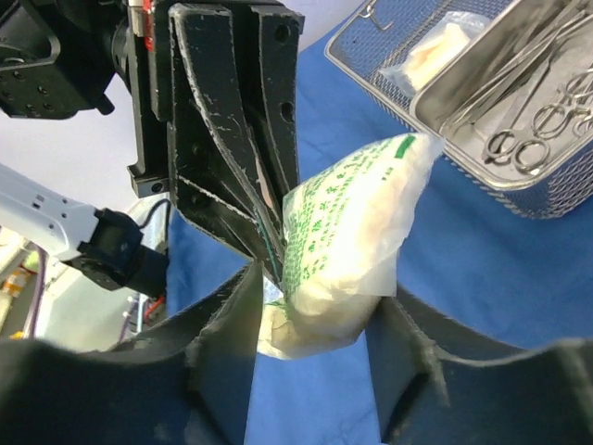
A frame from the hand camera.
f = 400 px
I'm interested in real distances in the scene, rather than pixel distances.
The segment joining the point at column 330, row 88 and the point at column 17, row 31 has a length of 40 centimeters.
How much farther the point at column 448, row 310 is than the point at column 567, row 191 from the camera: 5 centimeters.
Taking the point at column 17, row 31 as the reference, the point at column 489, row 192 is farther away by 6 centimeters.
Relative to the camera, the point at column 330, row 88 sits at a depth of 57 centimeters.
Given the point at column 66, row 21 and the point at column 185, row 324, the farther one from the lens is the point at column 66, row 21.
